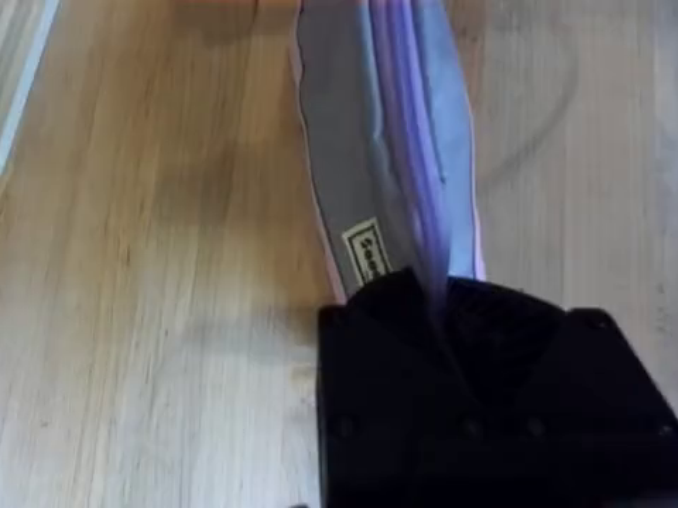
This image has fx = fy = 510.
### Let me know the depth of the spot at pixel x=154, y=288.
around 29 centimetres

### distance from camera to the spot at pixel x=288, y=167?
around 30 centimetres

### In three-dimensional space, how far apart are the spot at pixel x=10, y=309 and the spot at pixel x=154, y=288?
around 9 centimetres

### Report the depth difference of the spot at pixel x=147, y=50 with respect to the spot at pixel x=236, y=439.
around 5 centimetres

